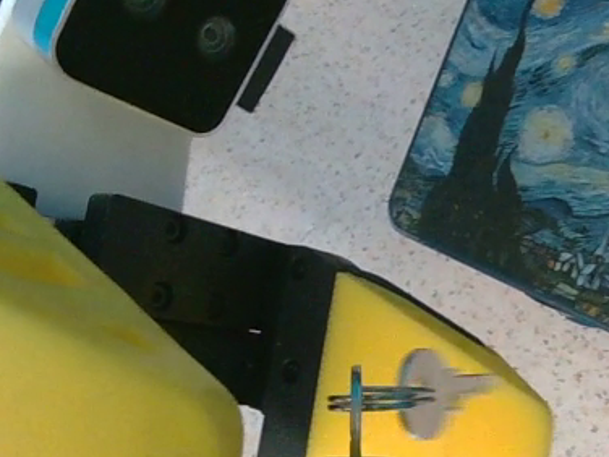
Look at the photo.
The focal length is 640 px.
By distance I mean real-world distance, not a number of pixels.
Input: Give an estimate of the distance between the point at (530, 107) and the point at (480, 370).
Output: 6.5 in
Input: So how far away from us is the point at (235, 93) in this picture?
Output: 5.9 in
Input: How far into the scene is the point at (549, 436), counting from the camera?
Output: 4.4 in
